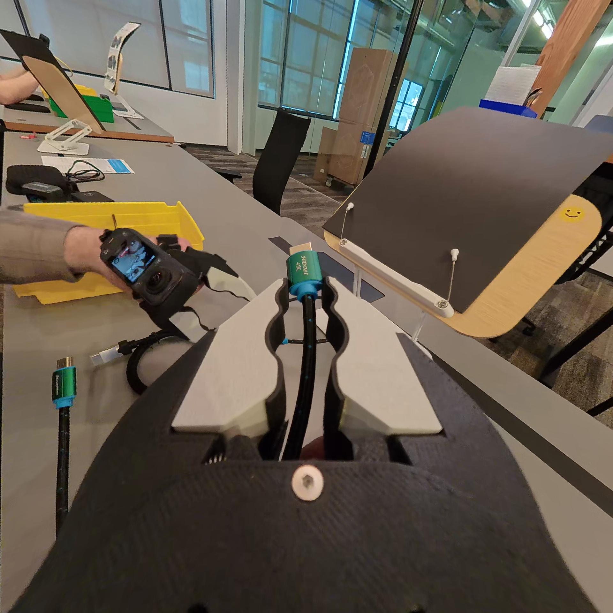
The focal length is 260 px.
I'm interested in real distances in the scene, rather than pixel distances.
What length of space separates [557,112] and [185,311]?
4.330 metres

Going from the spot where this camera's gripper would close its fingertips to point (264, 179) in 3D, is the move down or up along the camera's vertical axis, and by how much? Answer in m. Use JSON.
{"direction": "up", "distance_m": 0.690}

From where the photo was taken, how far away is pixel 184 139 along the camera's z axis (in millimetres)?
4523

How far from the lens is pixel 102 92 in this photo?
3.609 m

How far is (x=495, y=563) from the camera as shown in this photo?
0.041 m

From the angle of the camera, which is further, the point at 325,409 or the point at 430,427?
the point at 325,409

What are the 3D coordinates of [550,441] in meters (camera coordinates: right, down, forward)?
(0.397, 0.219, 0.418)

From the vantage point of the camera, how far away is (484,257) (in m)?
0.359

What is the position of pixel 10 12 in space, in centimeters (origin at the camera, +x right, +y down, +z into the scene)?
(-335.3, -332.0, 290.9)

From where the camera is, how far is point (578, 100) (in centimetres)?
262.1

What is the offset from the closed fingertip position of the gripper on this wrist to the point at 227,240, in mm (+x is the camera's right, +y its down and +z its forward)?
(-234, -180, 603)

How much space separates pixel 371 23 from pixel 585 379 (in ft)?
22.044

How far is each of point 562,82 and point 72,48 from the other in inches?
228.53

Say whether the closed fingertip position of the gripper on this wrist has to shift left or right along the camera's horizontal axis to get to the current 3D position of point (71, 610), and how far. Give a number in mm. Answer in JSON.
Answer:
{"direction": "left", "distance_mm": 33}

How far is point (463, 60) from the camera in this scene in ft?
12.722

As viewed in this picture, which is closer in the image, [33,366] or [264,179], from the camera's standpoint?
[33,366]

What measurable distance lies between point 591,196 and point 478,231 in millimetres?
1922

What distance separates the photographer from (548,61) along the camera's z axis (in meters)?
1.772

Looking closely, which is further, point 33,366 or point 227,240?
point 227,240

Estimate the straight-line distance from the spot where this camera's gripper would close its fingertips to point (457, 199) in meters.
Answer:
0.383

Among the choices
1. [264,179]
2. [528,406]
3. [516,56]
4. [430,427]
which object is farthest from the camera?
[516,56]

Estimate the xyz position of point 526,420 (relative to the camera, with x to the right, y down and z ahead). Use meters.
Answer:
(0.378, 0.196, 0.441)

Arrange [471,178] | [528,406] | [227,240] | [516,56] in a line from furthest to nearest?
[516,56]
[227,240]
[528,406]
[471,178]

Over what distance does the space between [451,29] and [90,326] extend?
6.161 meters

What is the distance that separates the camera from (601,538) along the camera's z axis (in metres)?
0.320

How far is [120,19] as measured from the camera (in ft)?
11.211

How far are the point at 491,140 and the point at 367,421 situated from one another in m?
0.581
